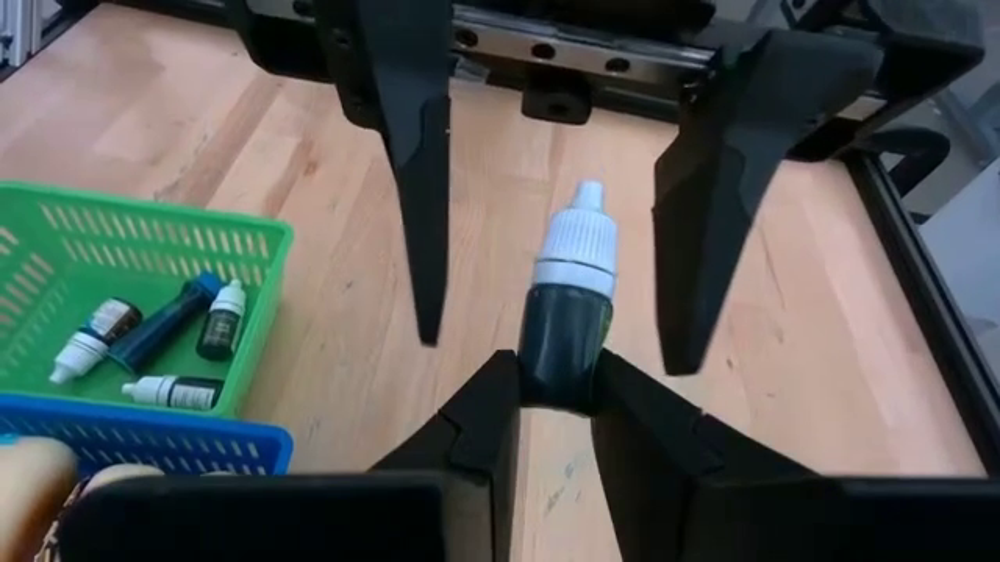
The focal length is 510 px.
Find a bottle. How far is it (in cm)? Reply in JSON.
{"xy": [116, 317], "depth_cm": 26.5}
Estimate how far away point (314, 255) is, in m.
0.331
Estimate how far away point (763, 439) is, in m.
0.308
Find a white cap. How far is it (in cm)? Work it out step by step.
Position in the image: (578, 256)
Endpoints: (549, 228), (616, 242)
Size in the image = √((616 − 549)² + (242 − 228)²) = 68 px
True size ≈ 1.4 cm
Distance from the camera = focal length × true size ÷ size in the image = 510 × 1.4 ÷ 68 = 10.5 cm
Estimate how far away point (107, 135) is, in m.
0.361
